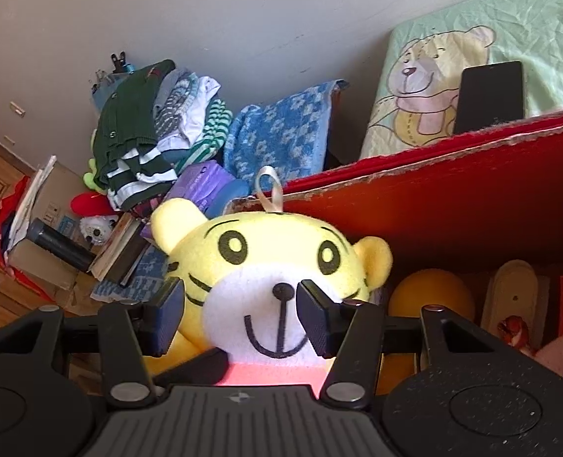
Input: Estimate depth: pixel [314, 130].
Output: Around 0.50 metres
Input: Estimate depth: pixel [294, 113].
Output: Around 0.56 metres
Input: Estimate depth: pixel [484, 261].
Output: Around 0.21 metres
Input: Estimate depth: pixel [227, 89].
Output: Around 0.76 metres
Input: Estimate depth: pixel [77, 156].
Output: Around 1.43 metres
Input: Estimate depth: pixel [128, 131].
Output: Around 0.56 metres
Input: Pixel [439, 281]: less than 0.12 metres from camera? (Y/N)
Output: N
